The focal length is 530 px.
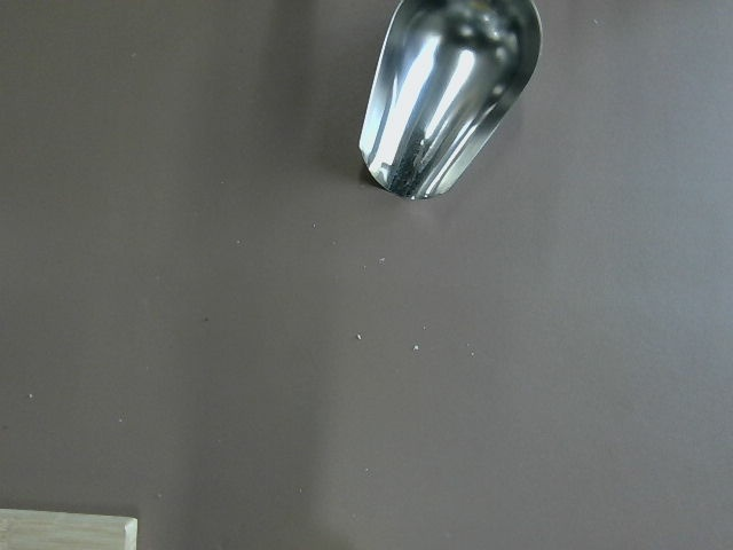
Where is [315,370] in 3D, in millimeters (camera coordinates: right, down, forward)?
(-36, 66, 360)

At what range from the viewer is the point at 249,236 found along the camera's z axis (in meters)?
0.37

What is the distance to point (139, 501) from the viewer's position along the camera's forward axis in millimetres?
355

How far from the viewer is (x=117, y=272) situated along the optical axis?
36.9cm

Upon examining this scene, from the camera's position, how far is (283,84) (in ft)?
1.24

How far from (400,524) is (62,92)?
0.38 m

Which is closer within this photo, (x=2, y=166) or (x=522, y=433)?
(x=522, y=433)

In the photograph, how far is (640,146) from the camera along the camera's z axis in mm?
367

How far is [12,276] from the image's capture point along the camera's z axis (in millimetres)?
371

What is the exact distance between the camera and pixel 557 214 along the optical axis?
36.4 centimetres

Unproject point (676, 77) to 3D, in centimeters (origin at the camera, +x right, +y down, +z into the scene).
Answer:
(21.6, -13.7, 37.0)

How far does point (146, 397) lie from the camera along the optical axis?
36.1cm

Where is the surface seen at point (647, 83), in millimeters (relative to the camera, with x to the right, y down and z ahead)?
(196, -133, 370)

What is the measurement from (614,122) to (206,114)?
287mm

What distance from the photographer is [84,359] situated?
36.4cm

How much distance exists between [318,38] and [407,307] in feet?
0.67

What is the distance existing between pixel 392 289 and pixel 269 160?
0.12m

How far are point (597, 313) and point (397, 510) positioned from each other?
7.38 inches

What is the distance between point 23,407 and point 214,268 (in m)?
0.16
